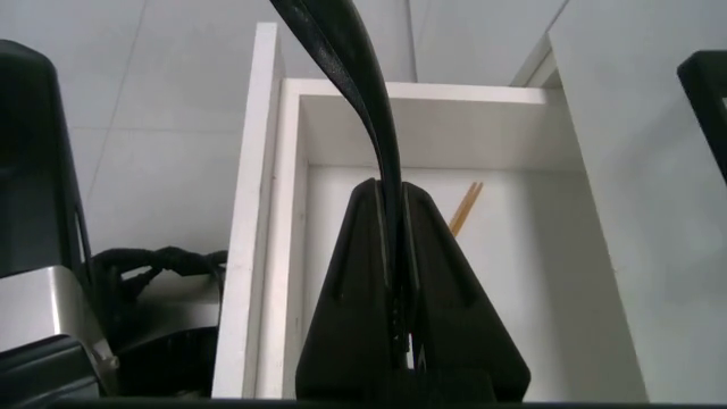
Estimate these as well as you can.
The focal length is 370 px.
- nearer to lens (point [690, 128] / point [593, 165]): Point [690, 128].
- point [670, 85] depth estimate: 0.191 m.
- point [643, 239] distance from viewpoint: 0.205 m.
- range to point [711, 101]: 0.164 m.
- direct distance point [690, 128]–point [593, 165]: 0.066 m.
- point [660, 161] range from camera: 0.194 m.
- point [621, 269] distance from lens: 0.219 m.
